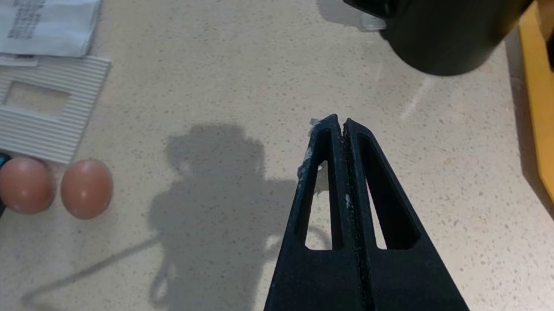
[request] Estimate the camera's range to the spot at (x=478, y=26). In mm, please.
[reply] 344 mm
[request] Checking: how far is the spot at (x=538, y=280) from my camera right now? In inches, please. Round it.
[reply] 15 in
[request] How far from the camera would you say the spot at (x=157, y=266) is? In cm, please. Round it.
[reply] 40 cm
